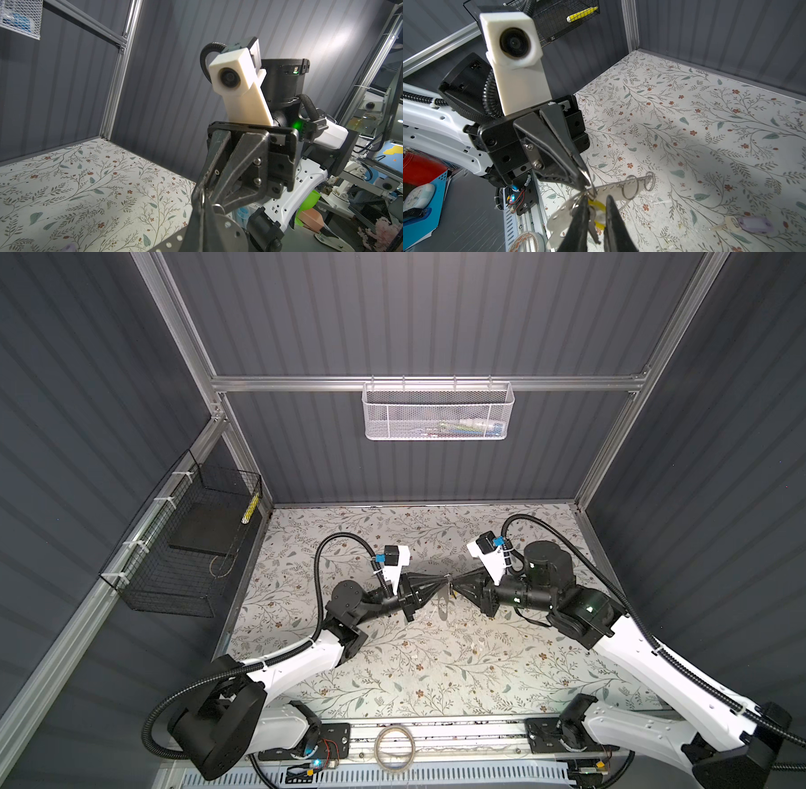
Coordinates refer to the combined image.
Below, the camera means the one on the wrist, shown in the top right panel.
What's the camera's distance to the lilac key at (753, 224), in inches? Close to 10 inches.
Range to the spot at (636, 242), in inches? 12 inches, roughly.
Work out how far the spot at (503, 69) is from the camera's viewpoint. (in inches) That's 5 inches.
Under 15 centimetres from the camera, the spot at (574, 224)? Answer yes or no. yes
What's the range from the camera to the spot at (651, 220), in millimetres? 318 millimetres.
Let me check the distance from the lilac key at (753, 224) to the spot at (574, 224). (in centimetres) ~38 centimetres
